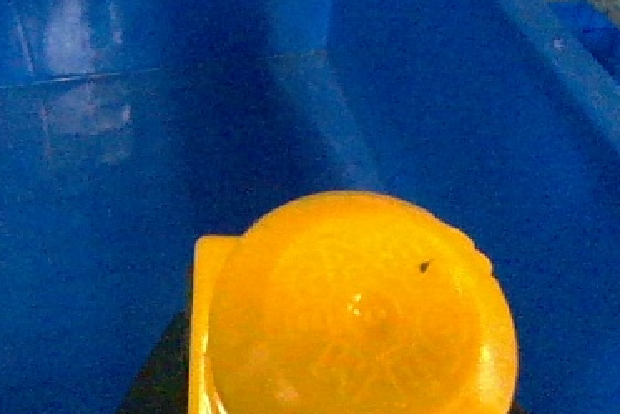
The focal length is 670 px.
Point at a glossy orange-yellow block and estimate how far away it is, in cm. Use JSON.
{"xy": [351, 386], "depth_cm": 6.2}
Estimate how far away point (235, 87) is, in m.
0.496
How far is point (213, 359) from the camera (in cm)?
6.5
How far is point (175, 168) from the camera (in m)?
0.448
